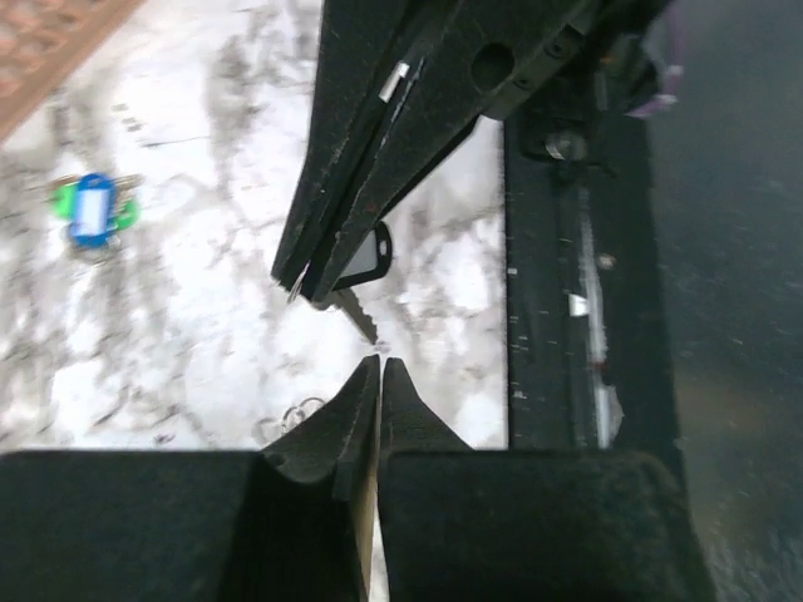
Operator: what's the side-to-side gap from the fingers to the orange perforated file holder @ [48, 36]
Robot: Left 0.216 m
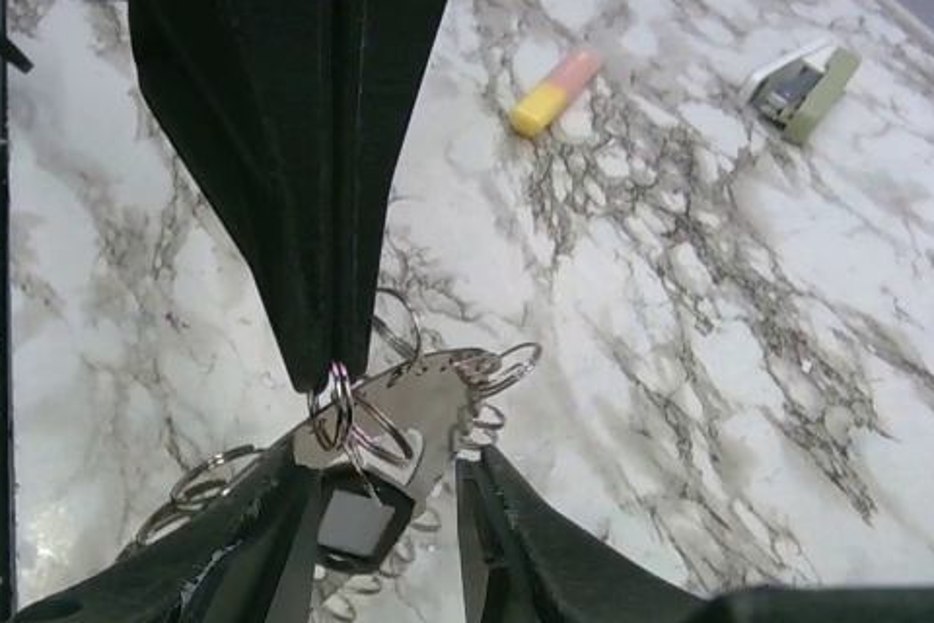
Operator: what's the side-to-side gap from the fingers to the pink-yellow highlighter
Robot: Right 0.110 m
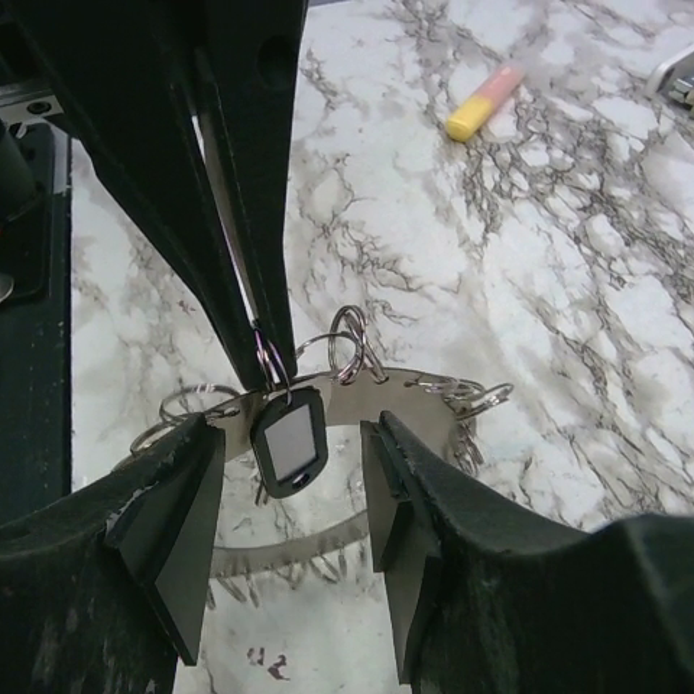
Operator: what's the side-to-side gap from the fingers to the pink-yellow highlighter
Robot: Right 0.135 m
